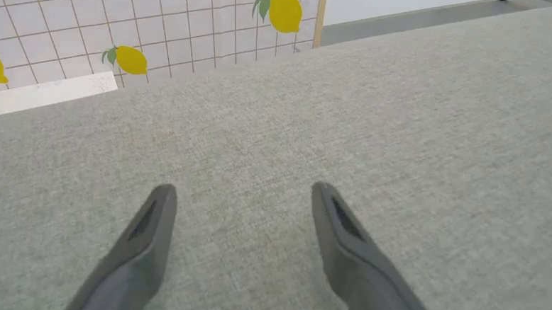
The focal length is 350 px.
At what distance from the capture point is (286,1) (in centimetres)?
72.1

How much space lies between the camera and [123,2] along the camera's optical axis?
570 millimetres

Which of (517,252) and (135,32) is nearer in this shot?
(517,252)

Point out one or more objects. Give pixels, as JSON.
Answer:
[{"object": "grey cloth-covered table", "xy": [414, 141]}]

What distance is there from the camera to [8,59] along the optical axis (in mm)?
526

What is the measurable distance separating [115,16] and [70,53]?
0.10 meters

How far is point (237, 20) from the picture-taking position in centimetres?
69.4

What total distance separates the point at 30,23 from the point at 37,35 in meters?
0.02

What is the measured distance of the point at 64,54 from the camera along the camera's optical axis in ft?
1.86

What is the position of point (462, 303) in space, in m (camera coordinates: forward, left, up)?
(0.096, -0.049, -0.039)

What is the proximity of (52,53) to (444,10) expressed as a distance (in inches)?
46.91

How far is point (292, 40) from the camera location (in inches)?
30.86

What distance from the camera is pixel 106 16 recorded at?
569mm

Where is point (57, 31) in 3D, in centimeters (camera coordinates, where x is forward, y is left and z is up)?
(54.2, 36.3, 20.9)

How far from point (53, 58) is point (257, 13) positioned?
390 millimetres

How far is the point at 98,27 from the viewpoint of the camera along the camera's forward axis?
0.57 meters

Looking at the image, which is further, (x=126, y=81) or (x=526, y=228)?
(x=126, y=81)

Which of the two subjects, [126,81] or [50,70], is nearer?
[50,70]
